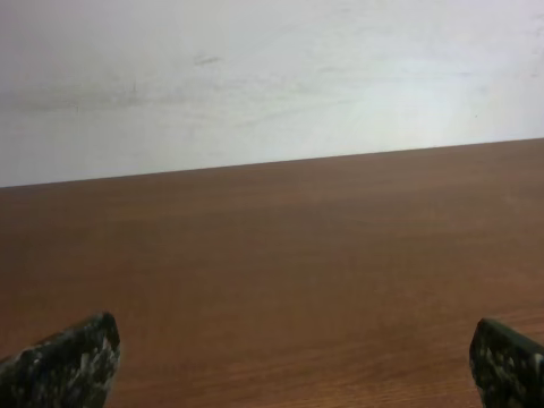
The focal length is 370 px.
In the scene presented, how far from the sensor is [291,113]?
0.60m

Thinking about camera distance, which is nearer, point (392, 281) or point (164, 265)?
point (392, 281)

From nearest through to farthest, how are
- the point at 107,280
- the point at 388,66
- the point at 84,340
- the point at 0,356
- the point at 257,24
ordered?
the point at 84,340
the point at 0,356
the point at 107,280
the point at 257,24
the point at 388,66

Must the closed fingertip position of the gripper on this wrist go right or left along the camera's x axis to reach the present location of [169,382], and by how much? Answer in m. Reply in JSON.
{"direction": "left", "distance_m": 0.084}

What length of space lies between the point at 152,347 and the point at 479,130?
621 mm

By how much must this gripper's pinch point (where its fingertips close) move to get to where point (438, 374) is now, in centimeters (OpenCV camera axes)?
(11.7, 9.4, 16.9)

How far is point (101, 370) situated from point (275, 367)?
220 mm

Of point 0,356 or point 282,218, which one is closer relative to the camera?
point 0,356

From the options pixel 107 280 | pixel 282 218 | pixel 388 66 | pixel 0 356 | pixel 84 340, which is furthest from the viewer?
pixel 388 66

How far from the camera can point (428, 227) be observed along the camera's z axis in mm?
429

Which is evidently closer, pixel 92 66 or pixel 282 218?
pixel 282 218

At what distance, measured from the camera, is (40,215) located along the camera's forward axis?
53.6 cm

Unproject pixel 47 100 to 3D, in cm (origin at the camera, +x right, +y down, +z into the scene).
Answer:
(-33.0, -15.3, 56.7)

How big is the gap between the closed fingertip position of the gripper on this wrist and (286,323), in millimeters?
240

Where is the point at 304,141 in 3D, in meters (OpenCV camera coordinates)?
(0.056, -0.106, 0.622)

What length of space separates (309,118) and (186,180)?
0.22 metres

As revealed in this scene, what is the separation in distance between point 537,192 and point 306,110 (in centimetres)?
36.0

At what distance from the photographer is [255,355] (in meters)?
0.30

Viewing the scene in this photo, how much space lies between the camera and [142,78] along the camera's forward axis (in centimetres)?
56.0

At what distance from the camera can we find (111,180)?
2.039ft

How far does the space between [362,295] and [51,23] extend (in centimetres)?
53.5

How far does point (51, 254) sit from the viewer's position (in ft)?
1.47

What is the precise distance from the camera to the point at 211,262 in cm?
41.1

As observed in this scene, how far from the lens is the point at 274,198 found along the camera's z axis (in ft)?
1.72

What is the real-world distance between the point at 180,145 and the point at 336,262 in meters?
0.35

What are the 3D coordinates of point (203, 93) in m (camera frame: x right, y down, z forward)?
(-0.104, -0.170, 0.575)

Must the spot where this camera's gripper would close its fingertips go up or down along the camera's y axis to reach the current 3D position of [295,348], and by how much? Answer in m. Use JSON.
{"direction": "down", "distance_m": 0.084}
